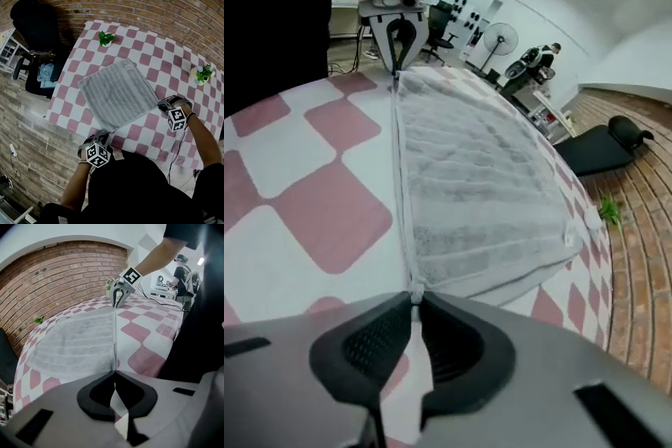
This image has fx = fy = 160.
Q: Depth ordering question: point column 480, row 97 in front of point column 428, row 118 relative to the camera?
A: No
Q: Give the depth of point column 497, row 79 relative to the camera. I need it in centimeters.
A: 277.3 cm
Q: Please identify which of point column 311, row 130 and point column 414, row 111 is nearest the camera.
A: Point column 311, row 130
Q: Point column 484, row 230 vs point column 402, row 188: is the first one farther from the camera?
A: Yes
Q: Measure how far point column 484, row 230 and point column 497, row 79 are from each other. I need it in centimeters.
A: 421.5 cm
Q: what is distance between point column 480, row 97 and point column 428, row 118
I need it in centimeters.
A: 25.9 cm
